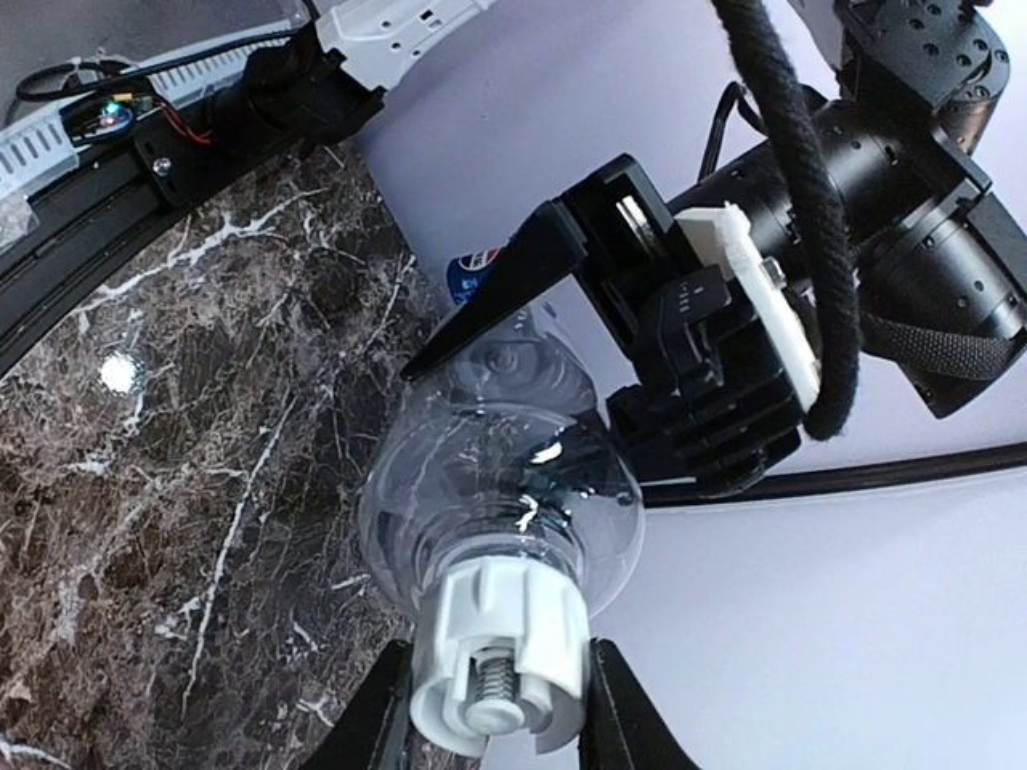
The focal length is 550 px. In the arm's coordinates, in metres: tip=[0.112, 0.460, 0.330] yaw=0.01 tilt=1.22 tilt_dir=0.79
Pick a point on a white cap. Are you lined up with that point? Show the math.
White cap: pixel (504, 618)
Where the gripper would land if lowered straight down: (25, 541)
Offset right in the image ≈ -0.014 m (measured parallel to the ground, though from here the point appears right of the landing spot)
Offset up in the image ≈ 0.012 m (measured parallel to the ground, though from here the point appears below the landing spot)
Image right, in the arm's axes = (cos(yaw), sin(yaw)) = (cos(0.01), sin(0.01)) = (1.000, 0.010)
Image up, in the arm's axes = (-sin(yaw), cos(yaw)) = (-0.010, 1.000)
Move = offset right · image right + offset up · image up = -0.014 · (1.000, 0.010) + 0.012 · (-0.010, 1.000) = (-0.014, 0.012) m
Target = tip + move = (0.112, 0.460) + (-0.014, 0.012) = (0.098, 0.472) m
Length of the move = √((-0.014)² + 0.012²) = 0.018 m
Lined up (within 0.02 m)? 0.018 < 0.02, so yes
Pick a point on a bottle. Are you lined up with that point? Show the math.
Bottle: pixel (501, 504)
Where the gripper would land if lowered straight down: (25, 541)
Offset right in the image ≈ 0.009 m
Offset up in the image ≈ 0.032 m
Image right, in the arm's axes = (cos(yaw), sin(yaw)) = (cos(0.01), sin(0.01)) = (1.000, 0.010)
Image up, in the arm's axes = (-sin(yaw), cos(yaw)) = (-0.010, 1.000)
Move = offset right · image right + offset up · image up = 0.009 · (1.000, 0.010) + 0.032 · (-0.010, 1.000) = (0.009, 0.032) m
Target = tip + move = (0.112, 0.460) + (0.009, 0.032) = (0.121, 0.492) m
Length of the move = √(0.009² + 0.032²) = 0.033 m
Lined up (within 0.02 m)? 0.033 ≥ 0.02, so no
